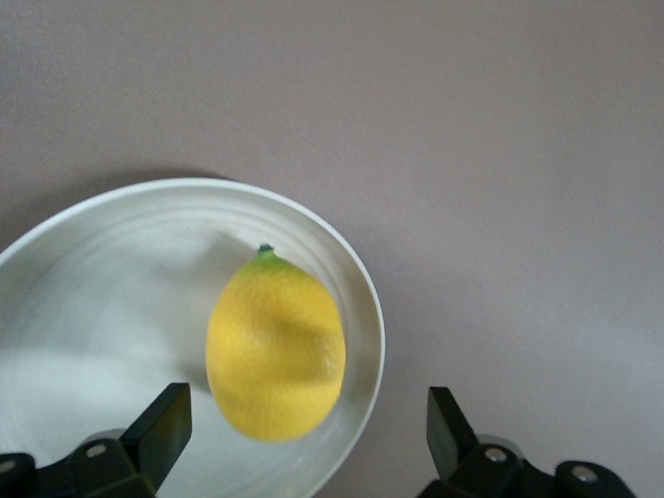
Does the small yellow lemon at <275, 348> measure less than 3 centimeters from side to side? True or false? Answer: False.
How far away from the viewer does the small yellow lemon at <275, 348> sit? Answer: 0.156 meters.
